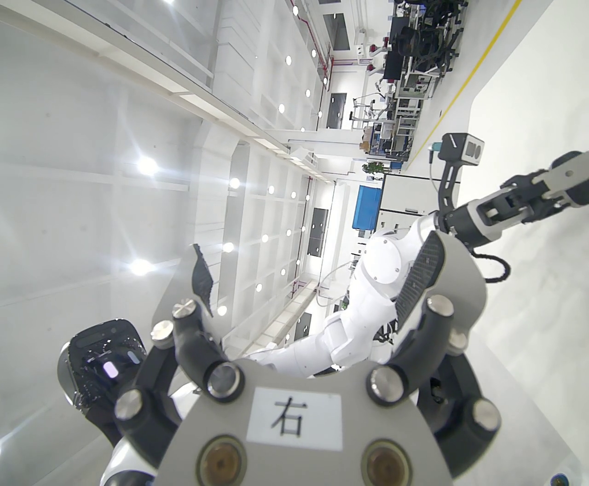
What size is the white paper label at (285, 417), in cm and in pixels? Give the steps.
True span: about 2.3 cm
Opposite edges: (250, 414), (342, 423)
Span in pixels = sqrt((342 - 250)^2 + (423 - 414)^2) = 92 px
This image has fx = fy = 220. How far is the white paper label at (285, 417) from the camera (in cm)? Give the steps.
Depth = focal length * true span / span in pixels = 220 * 2.3 / 92 = 5.5 cm
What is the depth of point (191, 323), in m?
0.07
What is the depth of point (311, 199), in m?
6.50
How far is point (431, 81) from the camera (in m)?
4.33
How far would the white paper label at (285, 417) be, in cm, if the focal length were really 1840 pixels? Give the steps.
Depth = focal length * true span / span in pixels = 1840 * 2.3 / 92 = 46.0 cm
